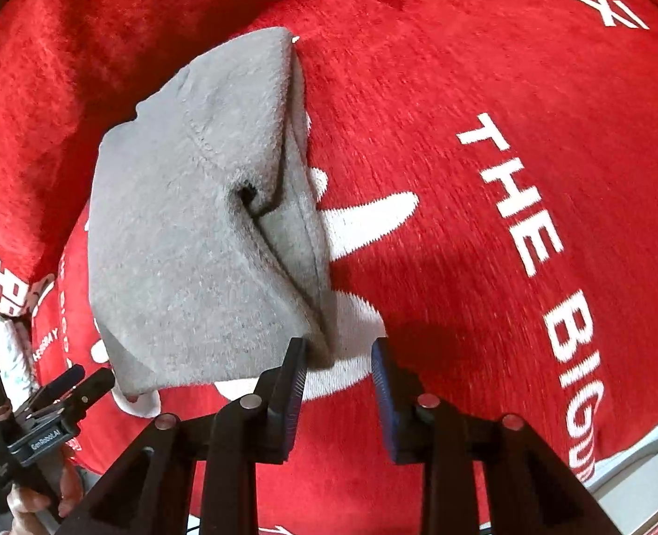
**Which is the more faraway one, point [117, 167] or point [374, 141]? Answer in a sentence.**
Point [117, 167], it's more distant.

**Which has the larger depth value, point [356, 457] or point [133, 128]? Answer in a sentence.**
The more distant is point [133, 128].

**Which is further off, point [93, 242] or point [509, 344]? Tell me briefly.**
Point [93, 242].

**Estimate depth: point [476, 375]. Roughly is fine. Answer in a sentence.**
The camera is 0.13 meters from point [476, 375].

